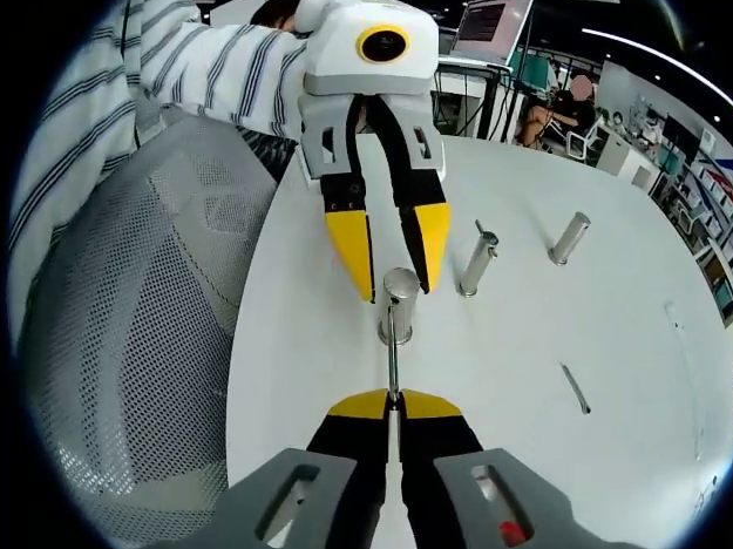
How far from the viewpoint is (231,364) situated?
0.544ft

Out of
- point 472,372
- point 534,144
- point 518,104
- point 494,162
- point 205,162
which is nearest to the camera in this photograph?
point 472,372

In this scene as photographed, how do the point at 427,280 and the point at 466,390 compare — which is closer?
the point at 427,280

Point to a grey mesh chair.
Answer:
(133, 299)

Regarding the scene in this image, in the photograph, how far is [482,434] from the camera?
0.420ft

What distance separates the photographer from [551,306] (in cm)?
18.6

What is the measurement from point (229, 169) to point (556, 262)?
1.302ft

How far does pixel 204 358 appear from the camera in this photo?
0.587 feet

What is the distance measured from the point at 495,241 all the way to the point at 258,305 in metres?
0.192

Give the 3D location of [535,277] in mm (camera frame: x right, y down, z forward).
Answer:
(168, 2, 207)

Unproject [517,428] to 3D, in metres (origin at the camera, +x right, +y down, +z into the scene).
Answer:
(0.105, 0.109, 0.126)

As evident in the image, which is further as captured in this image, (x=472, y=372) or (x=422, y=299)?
(x=422, y=299)

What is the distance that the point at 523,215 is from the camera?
0.879ft

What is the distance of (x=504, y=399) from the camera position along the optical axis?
0.142 meters

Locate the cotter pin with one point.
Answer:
(392,361)

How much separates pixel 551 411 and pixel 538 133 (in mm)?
2293

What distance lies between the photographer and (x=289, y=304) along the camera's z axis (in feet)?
0.653

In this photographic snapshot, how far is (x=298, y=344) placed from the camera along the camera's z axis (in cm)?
17.7

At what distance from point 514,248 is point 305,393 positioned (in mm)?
242
